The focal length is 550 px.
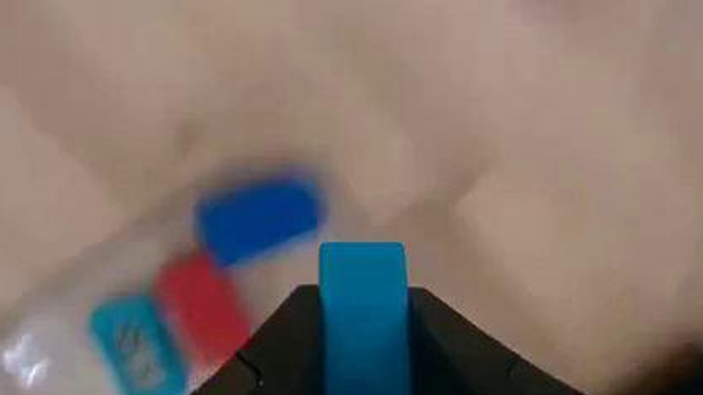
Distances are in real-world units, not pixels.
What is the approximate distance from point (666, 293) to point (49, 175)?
0.36m

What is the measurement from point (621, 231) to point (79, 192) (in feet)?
1.00

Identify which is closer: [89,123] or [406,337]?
[406,337]

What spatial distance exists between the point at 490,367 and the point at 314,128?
23.1cm

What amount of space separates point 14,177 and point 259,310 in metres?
0.15

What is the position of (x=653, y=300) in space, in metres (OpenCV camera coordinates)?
(0.179, 0.061, 0.334)

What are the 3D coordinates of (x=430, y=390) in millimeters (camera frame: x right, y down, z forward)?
(12, 30, 83)

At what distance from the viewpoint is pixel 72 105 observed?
277 mm

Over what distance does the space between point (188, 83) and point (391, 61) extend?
10.6 cm

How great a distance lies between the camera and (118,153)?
0.28 meters

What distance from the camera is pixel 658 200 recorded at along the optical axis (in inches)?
12.62

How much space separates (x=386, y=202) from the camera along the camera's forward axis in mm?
305

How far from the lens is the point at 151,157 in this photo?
11.29 inches

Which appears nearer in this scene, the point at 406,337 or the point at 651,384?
the point at 406,337

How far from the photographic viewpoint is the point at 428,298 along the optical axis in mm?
100

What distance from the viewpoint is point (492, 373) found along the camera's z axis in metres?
0.07

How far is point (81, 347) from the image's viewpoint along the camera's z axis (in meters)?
0.31

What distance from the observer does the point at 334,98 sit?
0.29 meters

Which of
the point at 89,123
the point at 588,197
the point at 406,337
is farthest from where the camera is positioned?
the point at 588,197

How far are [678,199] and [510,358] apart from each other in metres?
0.30

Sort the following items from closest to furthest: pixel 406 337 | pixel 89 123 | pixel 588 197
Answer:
pixel 406 337 → pixel 89 123 → pixel 588 197

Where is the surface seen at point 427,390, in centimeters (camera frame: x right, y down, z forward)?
(1.2, 3.0, 8.5)

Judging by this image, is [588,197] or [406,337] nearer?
[406,337]
